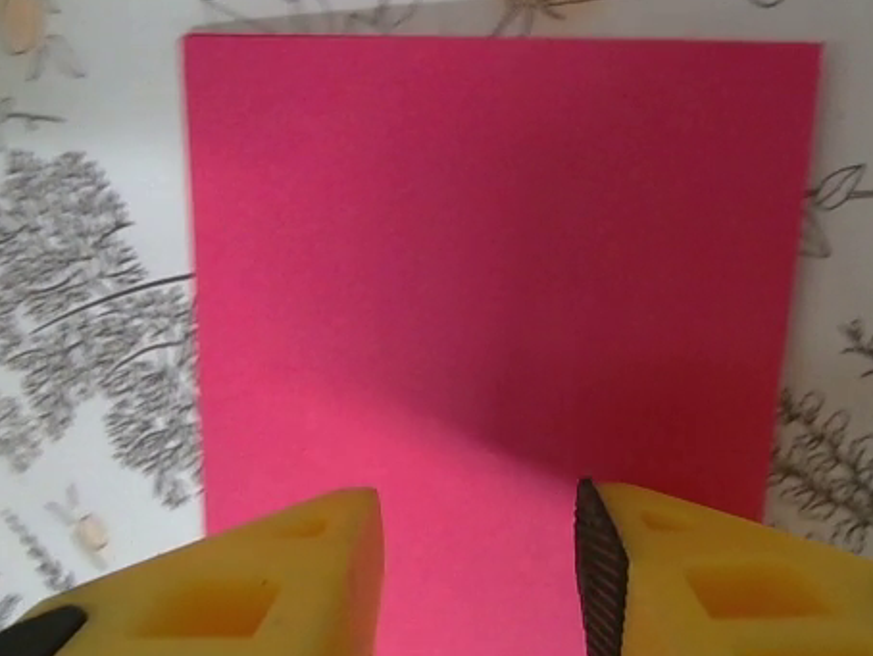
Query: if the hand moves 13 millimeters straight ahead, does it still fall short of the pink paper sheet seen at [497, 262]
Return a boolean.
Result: True
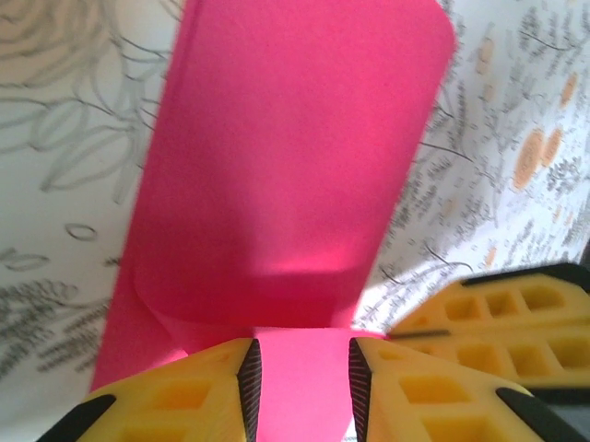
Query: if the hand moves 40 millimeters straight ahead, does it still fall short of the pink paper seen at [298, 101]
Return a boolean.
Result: False
